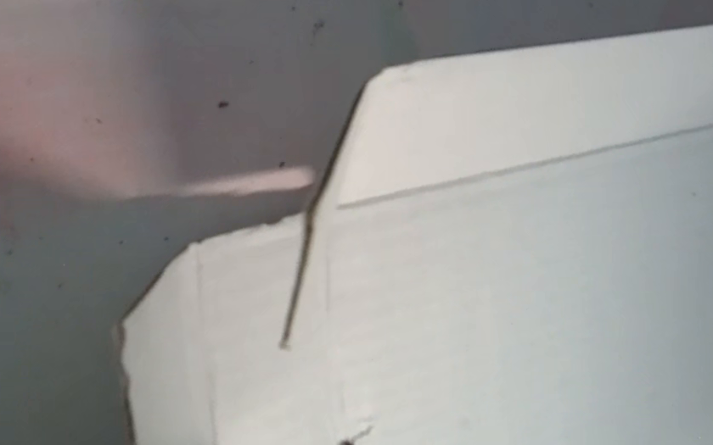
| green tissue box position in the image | No green tissue box in view |
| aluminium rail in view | N |
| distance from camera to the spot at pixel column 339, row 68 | 112 mm |
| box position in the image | column 579, row 343 |
